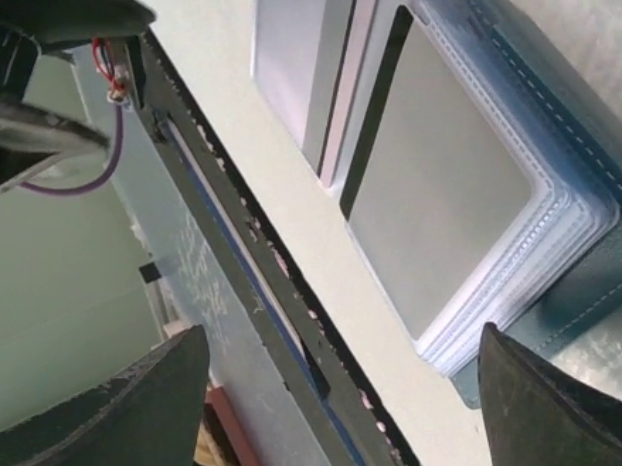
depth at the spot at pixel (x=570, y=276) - 12.5 centimeters
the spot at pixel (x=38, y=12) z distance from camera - 19.5 centimeters
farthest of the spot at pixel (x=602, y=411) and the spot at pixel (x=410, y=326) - the spot at pixel (x=410, y=326)
